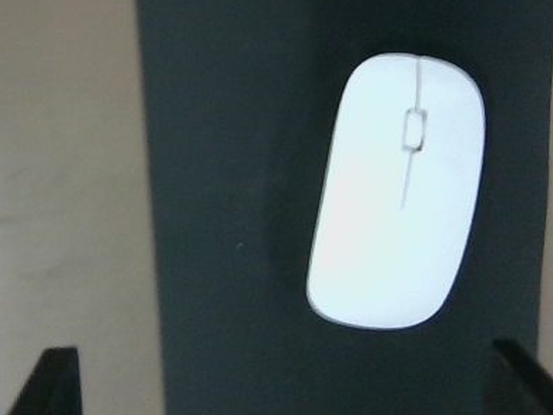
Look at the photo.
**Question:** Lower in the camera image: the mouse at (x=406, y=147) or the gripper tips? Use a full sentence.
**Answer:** In the camera image, the gripper tips appear lower than the mouse at (x=406, y=147).

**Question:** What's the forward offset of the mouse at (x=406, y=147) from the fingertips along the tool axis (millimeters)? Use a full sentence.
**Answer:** Measured along the approach axis, the fingertips are short of the mouse at (x=406, y=147) by 92 mm.

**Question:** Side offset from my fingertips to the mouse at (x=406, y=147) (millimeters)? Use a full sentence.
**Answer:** Seen from the wrist camera, the mouse at (x=406, y=147) is offset from the fingertips by 55 mm to the right.

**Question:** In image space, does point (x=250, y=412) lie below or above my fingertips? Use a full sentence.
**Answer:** In the image, point (x=250, y=412) is below the fingertips.

